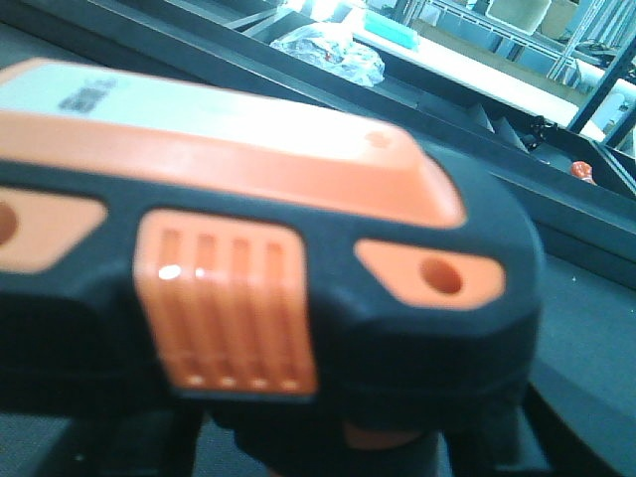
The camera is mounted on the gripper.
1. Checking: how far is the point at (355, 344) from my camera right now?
7.2 centimetres.
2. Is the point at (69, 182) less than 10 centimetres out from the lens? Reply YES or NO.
YES.
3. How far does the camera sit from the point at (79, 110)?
7.1 centimetres.
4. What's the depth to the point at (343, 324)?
7.2 centimetres.
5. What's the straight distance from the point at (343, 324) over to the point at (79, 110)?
4.9 centimetres.
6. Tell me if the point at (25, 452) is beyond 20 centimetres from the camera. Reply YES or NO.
YES.
